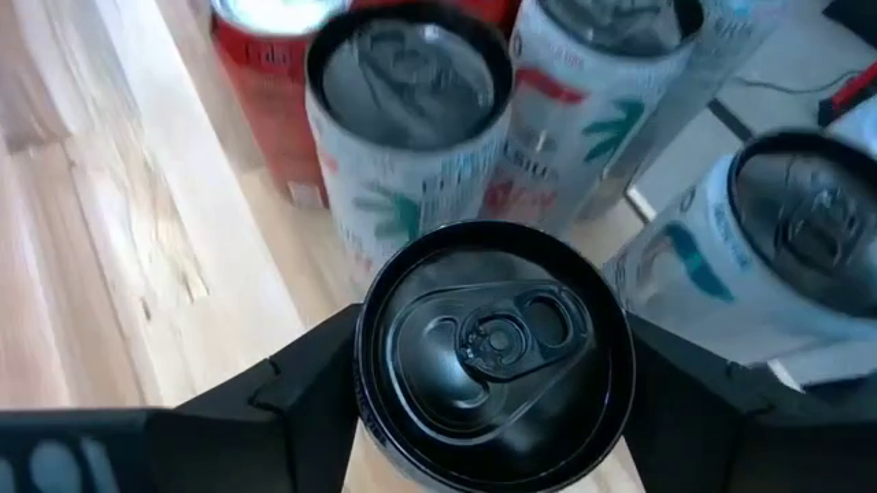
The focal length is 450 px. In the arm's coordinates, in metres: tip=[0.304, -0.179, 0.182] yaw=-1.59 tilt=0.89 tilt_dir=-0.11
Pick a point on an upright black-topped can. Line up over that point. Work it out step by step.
Upright black-topped can: at (495, 359)
Spot straight below the gripper: (486, 324)
Error right in the image ≈ -0.003 m
Error up in the image ≈ -0.014 m
Image right, in the arm's axes = (cos(yaw), sin(yaw)) = (cos(-1.59), sin(-1.59)) = (-0.019, -1.000)
Image up, in the arm's axes = (-sin(yaw), cos(yaw)) = (1.000, -0.019)
Move = error right · image right + error up · image up = -0.003 · (-0.019, -1.000) + (-0.014) · (1.000, -0.019) = (-0.014, 0.003) m
Target = tip + move = (0.304, -0.179) + (-0.014, 0.003) = (0.290, -0.176) m
Length of the move = √((-0.014)² + 0.003²) = 0.014 m
Lined up before the move (within 0.02 m)? 0.014 < 0.02, so yes
